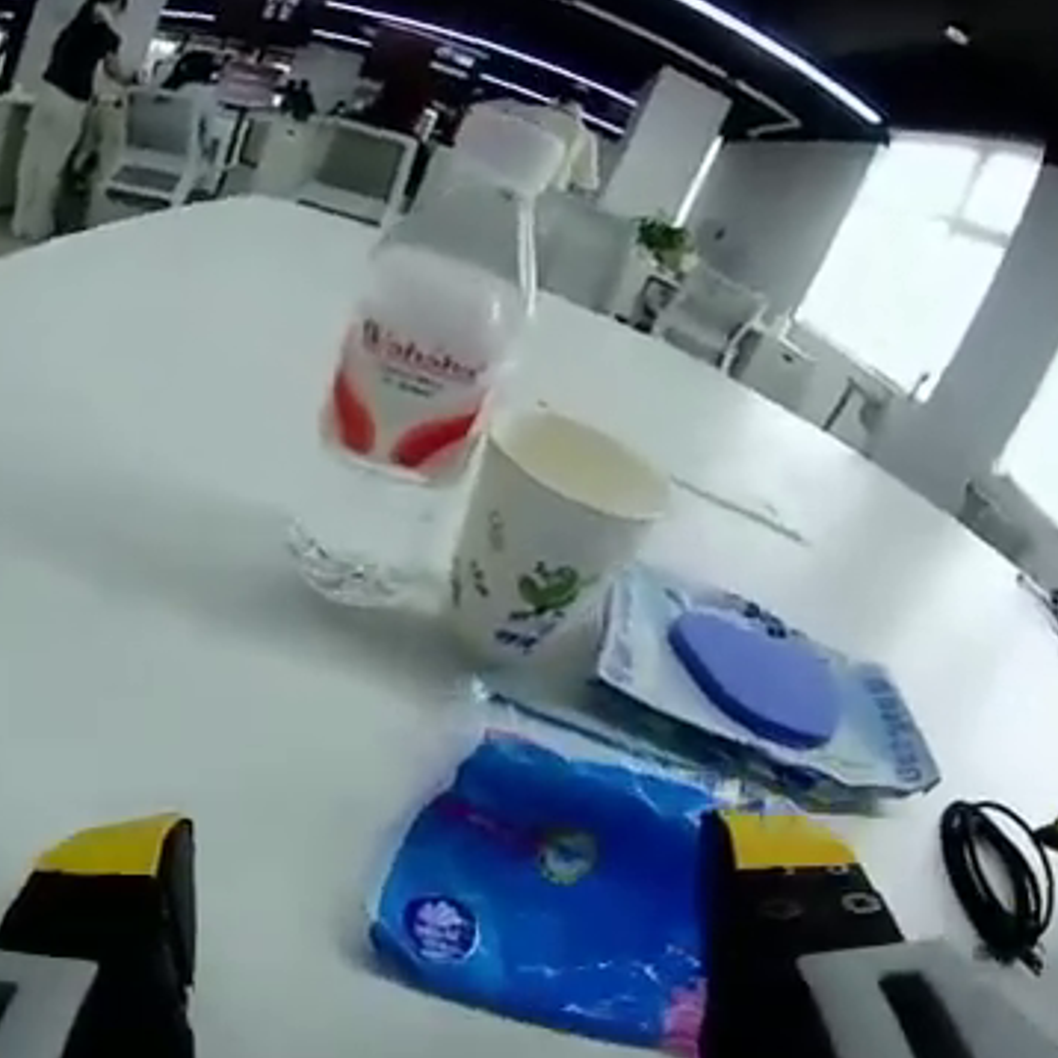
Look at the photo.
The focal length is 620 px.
- What width must the gripper clear to close on the paper cup in centimeters?
- approx. 5 centimetres
- the depth at the blue disc in centimeters?
- approx. 27 centimetres
- Compare the paper cup with the crinkled blue plastic bag: which one is closer to the camera?
- the crinkled blue plastic bag
- wondering how long the paper cup is
Report lengths in centimeters.
- approx. 9 centimetres
